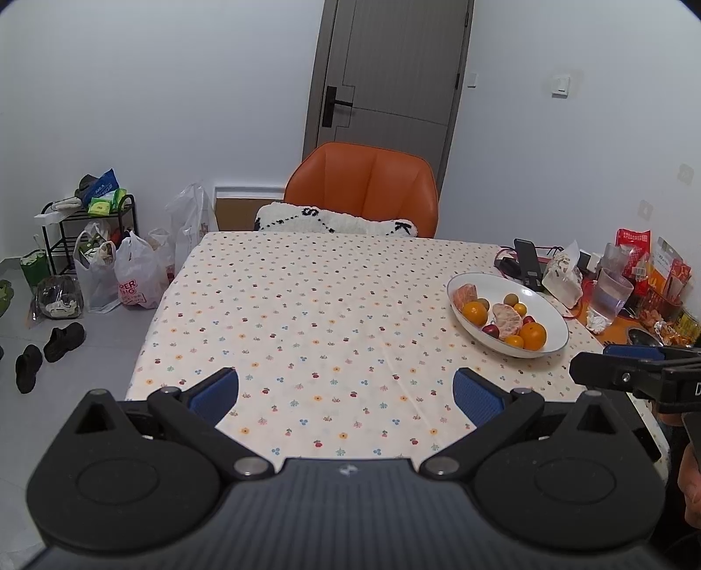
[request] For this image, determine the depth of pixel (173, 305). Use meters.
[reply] 0.40 meters from the camera.
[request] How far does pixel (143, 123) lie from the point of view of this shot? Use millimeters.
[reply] About 1372 millimeters from the camera.
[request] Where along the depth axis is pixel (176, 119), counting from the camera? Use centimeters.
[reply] Roughly 142 centimeters.
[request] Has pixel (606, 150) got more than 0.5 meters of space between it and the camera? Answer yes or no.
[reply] Yes
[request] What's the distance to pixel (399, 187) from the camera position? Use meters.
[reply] Roughly 0.96 meters.
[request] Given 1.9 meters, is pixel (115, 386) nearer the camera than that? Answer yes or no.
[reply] Yes
